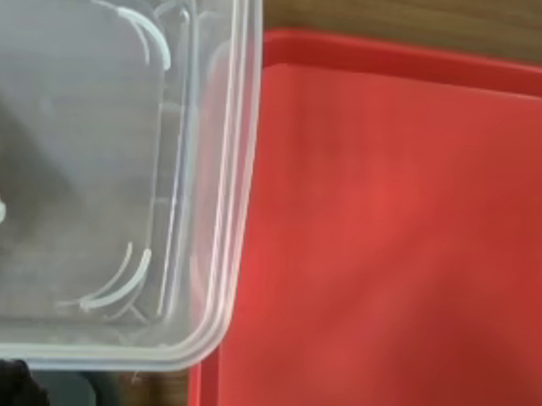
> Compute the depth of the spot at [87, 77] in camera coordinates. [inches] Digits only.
11.8
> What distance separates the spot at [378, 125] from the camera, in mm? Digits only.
333
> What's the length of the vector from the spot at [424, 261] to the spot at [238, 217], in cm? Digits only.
15.7
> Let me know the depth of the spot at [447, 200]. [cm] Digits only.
33.6
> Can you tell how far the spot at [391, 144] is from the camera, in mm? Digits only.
334
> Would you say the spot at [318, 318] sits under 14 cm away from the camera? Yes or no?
No.
